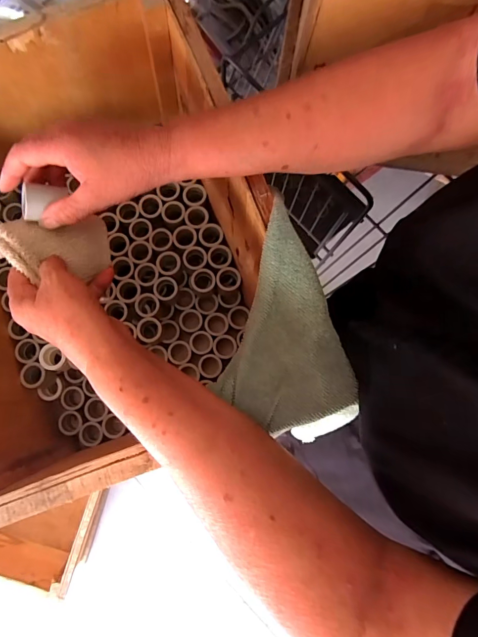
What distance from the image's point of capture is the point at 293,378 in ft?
0.893

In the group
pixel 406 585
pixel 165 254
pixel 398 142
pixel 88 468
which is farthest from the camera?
pixel 165 254

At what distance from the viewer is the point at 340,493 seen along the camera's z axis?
355 mm

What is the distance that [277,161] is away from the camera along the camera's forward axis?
0.912 ft

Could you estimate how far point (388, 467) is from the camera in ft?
0.752

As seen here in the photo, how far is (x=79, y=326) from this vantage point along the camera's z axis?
226 mm

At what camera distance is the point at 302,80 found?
27.3 cm

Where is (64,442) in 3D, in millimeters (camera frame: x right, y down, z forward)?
(-236, 165, 451)

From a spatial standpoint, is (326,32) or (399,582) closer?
(399,582)

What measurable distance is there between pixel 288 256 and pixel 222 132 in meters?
0.105

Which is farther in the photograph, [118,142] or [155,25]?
[155,25]

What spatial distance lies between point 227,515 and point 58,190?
0.929 feet

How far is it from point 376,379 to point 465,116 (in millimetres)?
187

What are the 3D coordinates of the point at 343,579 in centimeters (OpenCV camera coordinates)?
(4.9, 13.0, 19.3)

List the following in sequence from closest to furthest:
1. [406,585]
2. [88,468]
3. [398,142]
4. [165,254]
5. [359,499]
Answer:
1. [406,585]
2. [88,468]
3. [398,142]
4. [359,499]
5. [165,254]

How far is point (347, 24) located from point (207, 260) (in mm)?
270

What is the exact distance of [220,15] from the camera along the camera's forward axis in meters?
0.986

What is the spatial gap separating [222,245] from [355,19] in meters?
0.254

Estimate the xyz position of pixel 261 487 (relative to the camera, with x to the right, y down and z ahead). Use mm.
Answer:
(9, 95, 208)

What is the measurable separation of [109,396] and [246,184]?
0.199 metres

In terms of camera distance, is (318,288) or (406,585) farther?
(318,288)

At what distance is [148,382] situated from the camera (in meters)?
0.222

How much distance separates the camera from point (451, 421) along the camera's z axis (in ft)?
0.644
